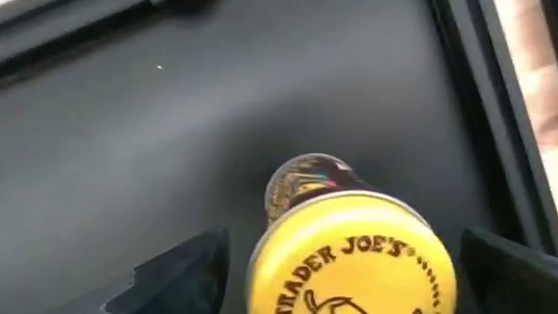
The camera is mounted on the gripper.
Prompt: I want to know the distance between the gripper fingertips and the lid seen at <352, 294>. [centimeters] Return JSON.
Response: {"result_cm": 3.1}

